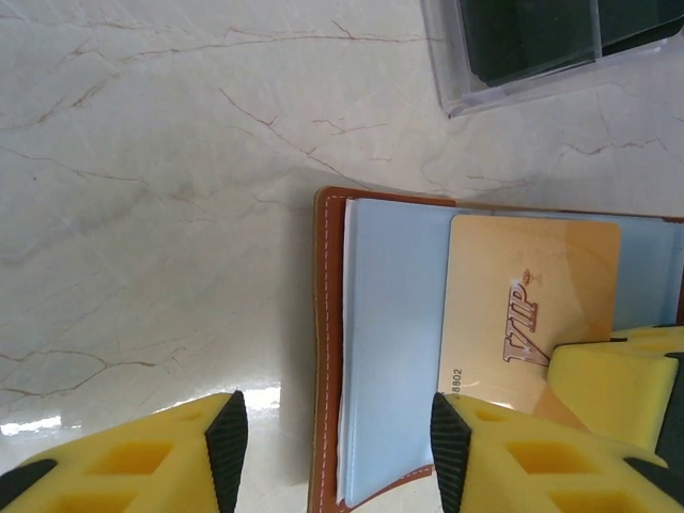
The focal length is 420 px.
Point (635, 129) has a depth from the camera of one hundred ninety-five millimetres.
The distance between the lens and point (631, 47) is one hundred thirteen millimetres.
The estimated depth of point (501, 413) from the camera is seventy-eight millimetres.
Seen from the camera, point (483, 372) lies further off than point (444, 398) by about sixty-one millimetres.
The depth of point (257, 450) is one hundred thirty-two millimetres.
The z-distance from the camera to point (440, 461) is eighty-six millimetres.
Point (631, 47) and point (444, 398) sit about one hundred seven millimetres from each other.
